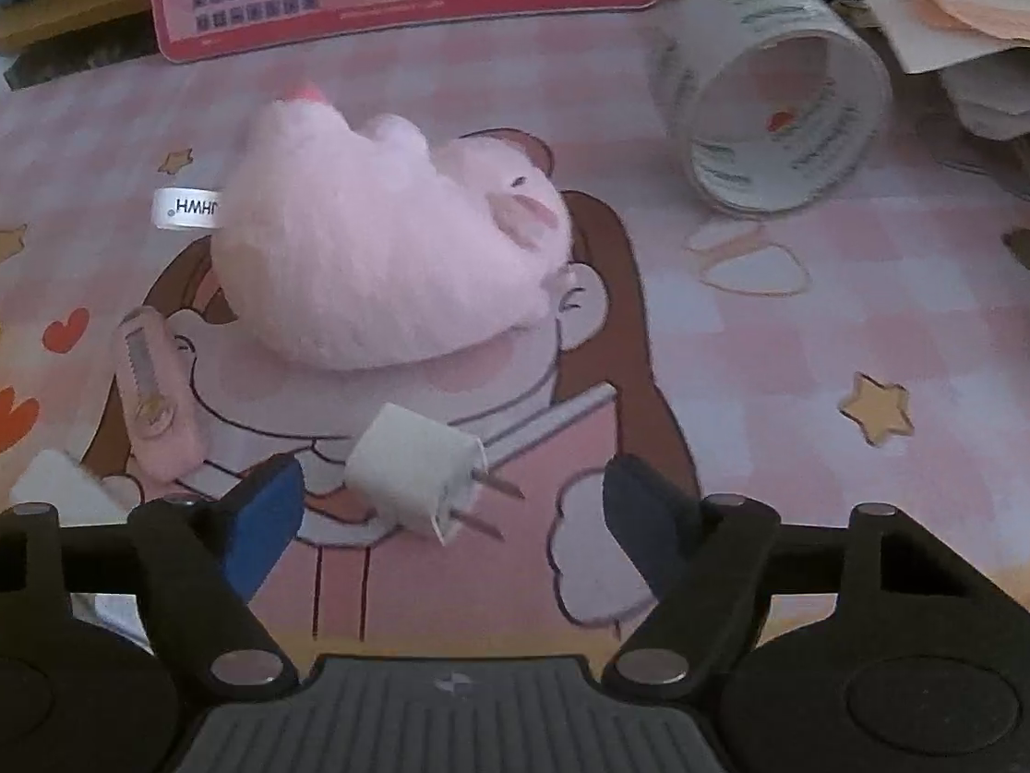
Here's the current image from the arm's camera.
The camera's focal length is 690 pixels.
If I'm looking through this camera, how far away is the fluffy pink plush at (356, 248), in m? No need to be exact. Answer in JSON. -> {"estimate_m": 0.18}
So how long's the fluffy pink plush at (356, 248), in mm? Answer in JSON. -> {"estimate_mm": 102}
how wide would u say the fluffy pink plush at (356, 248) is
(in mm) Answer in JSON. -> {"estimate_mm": 72}
